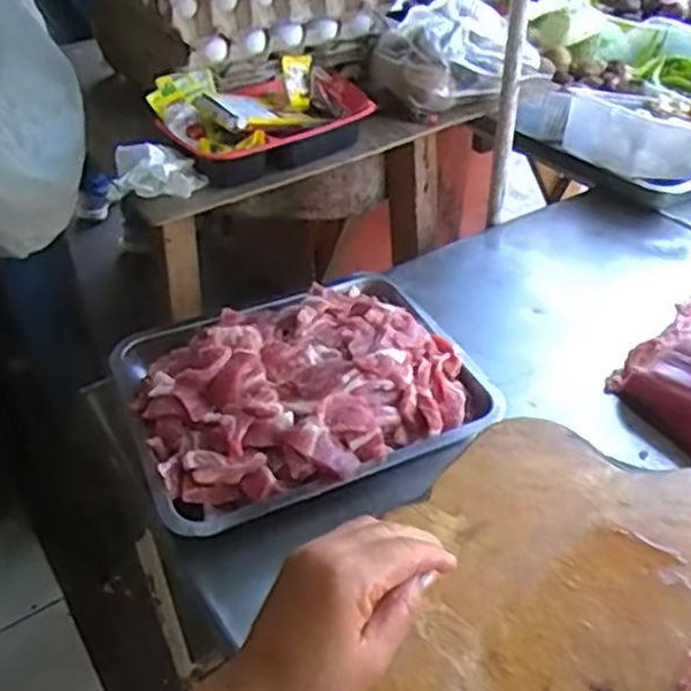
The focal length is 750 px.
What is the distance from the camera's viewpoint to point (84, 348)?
4.169 ft

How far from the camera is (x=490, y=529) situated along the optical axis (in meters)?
0.496

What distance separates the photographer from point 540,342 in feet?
2.560

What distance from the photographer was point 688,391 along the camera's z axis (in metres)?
0.664

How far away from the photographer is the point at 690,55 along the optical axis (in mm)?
1208

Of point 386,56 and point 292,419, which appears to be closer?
point 292,419

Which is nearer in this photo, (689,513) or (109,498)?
(689,513)

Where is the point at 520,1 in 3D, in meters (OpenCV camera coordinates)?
(0.190, -0.375, 0.795)

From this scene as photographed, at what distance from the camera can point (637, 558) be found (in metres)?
0.475

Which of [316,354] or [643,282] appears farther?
[643,282]

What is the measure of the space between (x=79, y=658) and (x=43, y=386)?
0.447 m

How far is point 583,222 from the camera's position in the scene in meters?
0.977

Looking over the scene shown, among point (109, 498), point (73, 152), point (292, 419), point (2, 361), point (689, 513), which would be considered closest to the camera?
point (689, 513)

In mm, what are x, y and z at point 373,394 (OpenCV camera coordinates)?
(24, 42, 633)

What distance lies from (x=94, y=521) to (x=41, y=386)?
30.1 centimetres

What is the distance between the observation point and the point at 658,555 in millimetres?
475

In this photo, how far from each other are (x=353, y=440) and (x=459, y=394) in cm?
11.1

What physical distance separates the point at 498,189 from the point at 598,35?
1.685 feet

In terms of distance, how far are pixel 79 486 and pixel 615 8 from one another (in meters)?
1.335

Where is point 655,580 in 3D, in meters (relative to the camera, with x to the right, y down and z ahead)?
(0.193, 0.146, 0.462)

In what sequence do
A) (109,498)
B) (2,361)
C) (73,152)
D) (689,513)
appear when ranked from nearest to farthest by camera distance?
(689,513) < (73,152) < (2,361) < (109,498)

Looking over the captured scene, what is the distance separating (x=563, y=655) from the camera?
0.428 m

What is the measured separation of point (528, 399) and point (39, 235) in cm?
54.6
